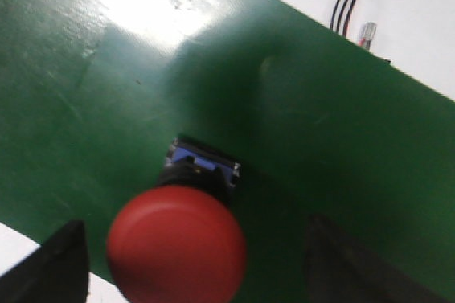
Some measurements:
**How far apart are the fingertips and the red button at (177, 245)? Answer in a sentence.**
The distance separating the red button at (177, 245) from the fingertips is 15 mm.

